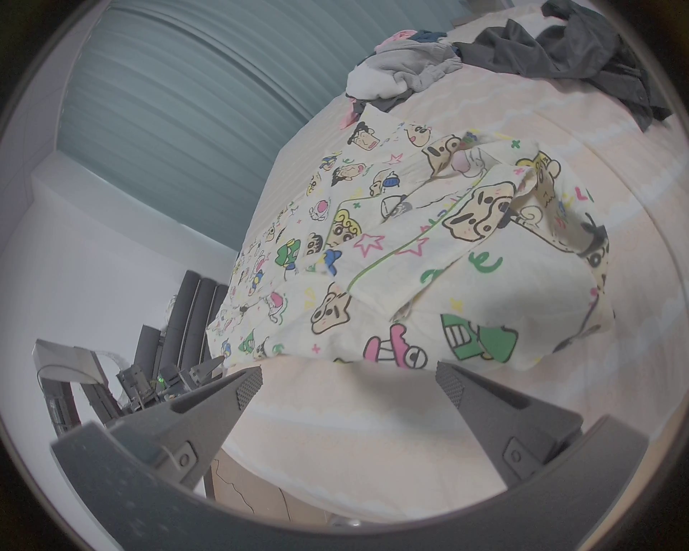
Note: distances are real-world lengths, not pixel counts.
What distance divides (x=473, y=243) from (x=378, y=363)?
101 mm

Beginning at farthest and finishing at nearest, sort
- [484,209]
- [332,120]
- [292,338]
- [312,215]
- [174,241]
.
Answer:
[174,241] → [332,120] → [312,215] → [292,338] → [484,209]

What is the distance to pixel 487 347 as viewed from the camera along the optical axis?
81 mm

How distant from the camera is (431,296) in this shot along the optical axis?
0.354 ft

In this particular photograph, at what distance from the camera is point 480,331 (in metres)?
0.086

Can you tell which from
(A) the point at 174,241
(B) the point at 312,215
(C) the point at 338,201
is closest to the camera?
(C) the point at 338,201

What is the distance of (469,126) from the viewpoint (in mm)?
155

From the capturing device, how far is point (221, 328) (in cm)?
36.4

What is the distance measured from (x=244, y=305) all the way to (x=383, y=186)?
28.7 centimetres

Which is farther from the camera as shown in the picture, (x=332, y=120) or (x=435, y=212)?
(x=332, y=120)

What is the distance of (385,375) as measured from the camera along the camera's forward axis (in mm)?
114

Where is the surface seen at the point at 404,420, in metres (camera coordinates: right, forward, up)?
(0.038, 0.095, -0.090)

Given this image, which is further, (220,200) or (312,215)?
(220,200)

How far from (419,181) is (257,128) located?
158.8cm

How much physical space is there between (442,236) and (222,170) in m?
1.895

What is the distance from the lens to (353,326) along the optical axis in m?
0.142

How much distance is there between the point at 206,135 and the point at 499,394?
74.70 inches

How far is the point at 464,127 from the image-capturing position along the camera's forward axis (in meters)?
0.159

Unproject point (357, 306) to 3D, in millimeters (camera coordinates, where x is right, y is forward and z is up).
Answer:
(11, 147, -25)

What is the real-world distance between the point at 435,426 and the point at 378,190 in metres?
0.222

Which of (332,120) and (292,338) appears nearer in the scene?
(292,338)

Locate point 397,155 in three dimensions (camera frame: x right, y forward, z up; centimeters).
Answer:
(7.0, 21.1, 15.7)

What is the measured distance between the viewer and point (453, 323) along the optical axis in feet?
0.322
